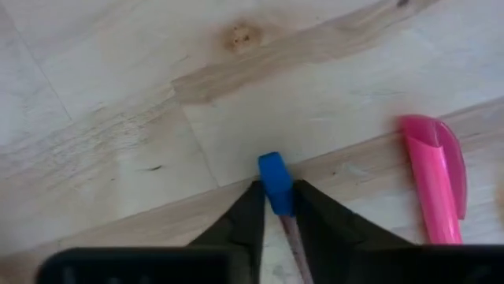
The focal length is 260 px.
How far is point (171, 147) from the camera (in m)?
0.11
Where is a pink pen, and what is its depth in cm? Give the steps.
Location: (433, 144)
Endpoints: (416, 183), (465, 171)
Span in the image = sqrt((465 - 416)^2 + (183 - 171)^2) = 50 px
Actual span ≈ 1.9 cm
Depth = focal length * actual span / span in the image = 260 * 1.9 / 50 = 9.9 cm
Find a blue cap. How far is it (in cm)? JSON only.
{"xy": [277, 181], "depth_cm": 10.0}
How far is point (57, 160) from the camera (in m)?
0.11
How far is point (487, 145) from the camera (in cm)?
10.0
